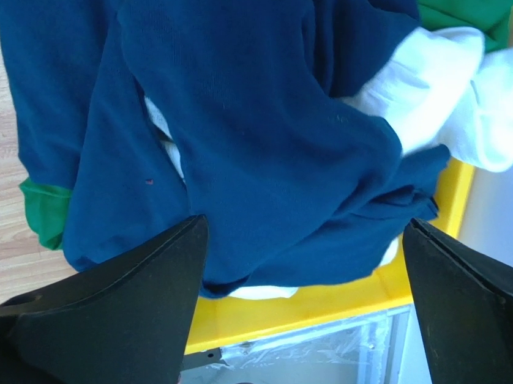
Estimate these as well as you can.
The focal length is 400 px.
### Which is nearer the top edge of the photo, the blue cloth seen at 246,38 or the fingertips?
The blue cloth seen at 246,38 is closer to the top edge than the fingertips.

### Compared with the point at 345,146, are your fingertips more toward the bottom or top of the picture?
The fingertips are nearer the bottom of the picture than the point at 345,146.

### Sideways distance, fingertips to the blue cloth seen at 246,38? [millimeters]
That's 20 mm to the left.

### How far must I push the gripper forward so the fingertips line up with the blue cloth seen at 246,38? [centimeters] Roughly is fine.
Roughly 4 cm.

